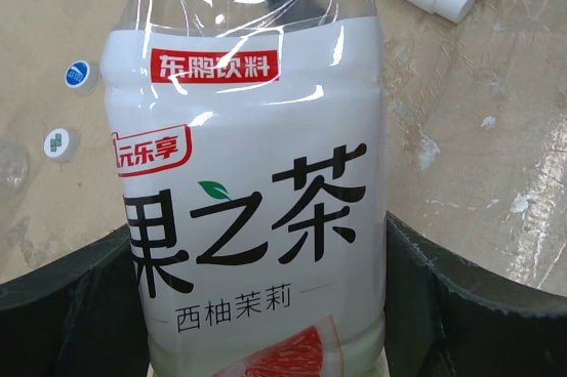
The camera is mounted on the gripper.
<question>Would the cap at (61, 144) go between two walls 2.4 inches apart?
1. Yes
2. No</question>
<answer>1</answer>
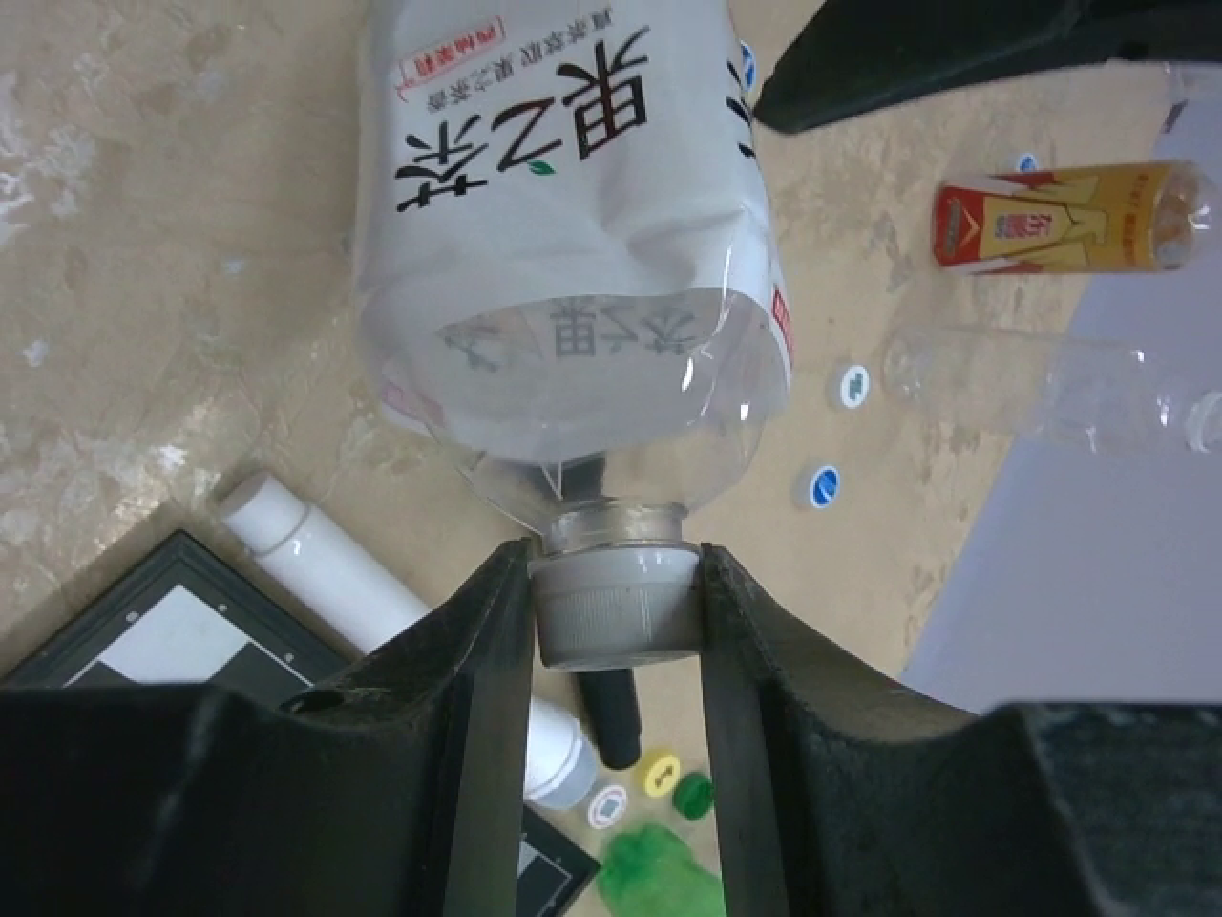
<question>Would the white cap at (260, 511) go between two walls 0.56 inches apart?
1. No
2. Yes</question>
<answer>1</answer>
